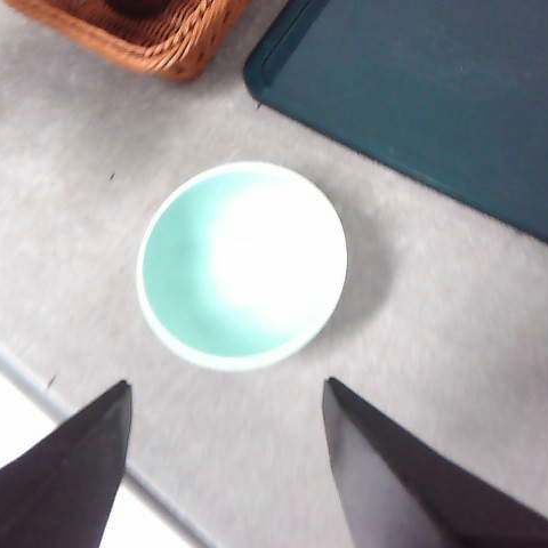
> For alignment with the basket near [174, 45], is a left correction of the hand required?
Yep.
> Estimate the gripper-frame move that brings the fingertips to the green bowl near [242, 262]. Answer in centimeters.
1.2 centimeters to the right, 4.7 centimeters down, 22.1 centimeters forward.
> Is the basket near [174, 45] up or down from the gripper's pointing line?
Up.
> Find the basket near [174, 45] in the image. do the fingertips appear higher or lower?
Lower.
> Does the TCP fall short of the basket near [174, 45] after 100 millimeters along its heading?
Yep.
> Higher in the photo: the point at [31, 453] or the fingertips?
The fingertips.
